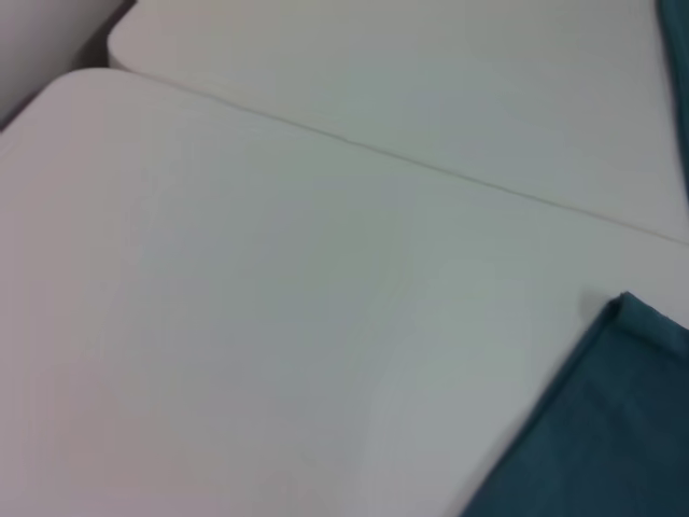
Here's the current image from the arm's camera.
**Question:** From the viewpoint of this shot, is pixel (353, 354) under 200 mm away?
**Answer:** no

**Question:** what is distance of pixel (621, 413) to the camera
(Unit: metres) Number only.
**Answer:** 0.257

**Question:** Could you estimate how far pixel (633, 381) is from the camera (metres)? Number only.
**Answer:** 0.267

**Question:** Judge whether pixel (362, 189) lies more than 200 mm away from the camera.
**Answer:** yes

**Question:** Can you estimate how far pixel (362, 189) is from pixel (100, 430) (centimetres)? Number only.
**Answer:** 16.0

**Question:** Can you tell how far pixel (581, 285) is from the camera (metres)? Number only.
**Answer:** 0.300

